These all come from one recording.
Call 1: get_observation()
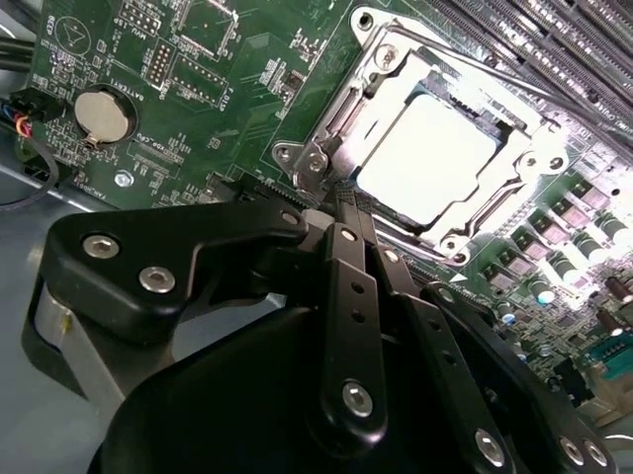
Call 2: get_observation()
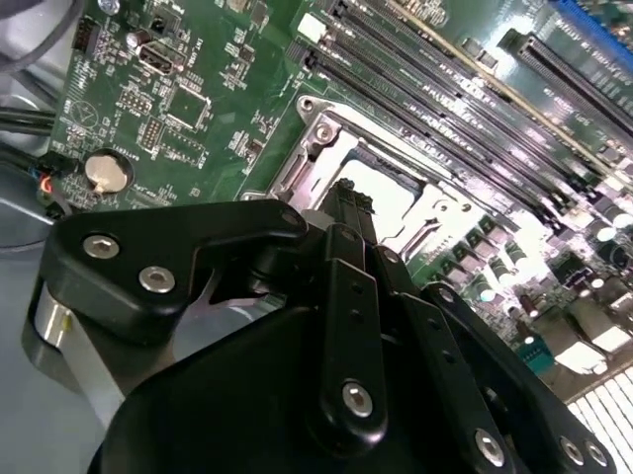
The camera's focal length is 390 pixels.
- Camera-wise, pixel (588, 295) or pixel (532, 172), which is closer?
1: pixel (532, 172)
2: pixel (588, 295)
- 1
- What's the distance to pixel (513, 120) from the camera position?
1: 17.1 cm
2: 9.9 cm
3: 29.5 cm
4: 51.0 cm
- 1
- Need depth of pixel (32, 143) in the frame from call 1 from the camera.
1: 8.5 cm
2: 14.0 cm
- 2
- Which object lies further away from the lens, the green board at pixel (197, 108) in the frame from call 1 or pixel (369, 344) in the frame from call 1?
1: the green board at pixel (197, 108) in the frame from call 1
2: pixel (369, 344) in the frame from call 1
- 1
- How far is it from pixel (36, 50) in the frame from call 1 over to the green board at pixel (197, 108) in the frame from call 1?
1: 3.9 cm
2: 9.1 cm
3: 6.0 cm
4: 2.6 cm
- 3
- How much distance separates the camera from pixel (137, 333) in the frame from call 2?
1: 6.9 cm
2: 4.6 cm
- 1
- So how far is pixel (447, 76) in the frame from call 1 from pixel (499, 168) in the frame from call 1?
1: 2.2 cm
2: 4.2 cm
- 2
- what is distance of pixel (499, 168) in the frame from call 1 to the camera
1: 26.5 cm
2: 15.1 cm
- 2
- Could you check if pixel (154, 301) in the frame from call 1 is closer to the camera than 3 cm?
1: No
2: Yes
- 1
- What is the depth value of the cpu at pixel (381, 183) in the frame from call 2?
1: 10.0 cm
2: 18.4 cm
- 2
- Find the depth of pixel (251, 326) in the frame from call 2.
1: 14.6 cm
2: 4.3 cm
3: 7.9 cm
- 3
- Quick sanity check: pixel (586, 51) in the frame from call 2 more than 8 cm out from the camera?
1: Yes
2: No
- 1
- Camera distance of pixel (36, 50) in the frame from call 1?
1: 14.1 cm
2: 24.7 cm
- 1
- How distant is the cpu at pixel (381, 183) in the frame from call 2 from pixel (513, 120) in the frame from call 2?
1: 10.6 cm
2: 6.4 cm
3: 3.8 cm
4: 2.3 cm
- 2
